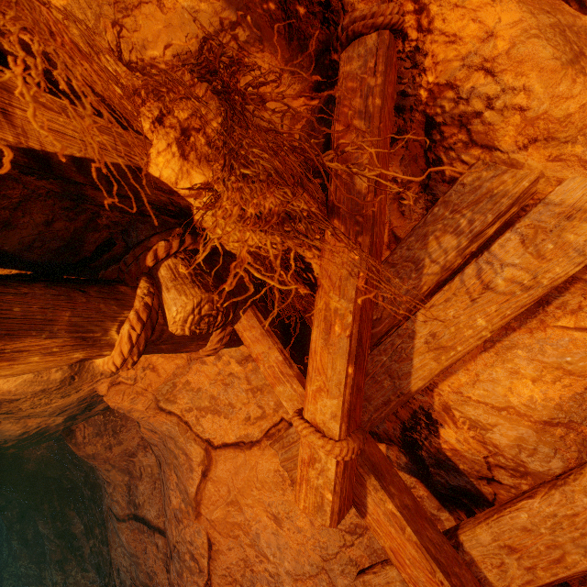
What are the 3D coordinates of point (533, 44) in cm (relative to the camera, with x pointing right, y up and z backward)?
(75, 78, -92)

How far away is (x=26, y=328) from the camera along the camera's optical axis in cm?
99

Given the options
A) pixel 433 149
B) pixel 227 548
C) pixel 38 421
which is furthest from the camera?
pixel 38 421

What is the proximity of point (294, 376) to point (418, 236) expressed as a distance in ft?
2.70

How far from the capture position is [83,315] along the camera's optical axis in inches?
44.5

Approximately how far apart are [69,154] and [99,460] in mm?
3254

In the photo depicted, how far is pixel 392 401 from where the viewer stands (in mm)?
1284

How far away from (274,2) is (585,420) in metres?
2.04

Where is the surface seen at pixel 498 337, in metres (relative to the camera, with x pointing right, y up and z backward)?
(0.87, -0.19, -1.24)

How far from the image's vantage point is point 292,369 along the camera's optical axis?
1363 mm

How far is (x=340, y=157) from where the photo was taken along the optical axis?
42.9 inches

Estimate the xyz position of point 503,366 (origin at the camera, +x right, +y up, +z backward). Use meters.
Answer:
(0.87, -0.30, -1.22)

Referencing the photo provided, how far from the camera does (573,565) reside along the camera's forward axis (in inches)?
36.7

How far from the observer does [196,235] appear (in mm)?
1451

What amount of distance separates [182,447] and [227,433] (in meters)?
0.49

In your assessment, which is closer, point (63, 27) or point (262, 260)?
point (63, 27)

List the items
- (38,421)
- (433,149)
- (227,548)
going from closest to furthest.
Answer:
(433,149), (227,548), (38,421)

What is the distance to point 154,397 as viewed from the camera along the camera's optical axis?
7.88 ft

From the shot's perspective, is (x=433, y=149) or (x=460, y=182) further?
(x=433, y=149)

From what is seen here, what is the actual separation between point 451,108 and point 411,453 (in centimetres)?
160

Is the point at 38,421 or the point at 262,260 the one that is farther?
the point at 38,421

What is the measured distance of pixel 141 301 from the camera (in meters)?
1.26

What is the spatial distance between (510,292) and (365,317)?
0.52 metres
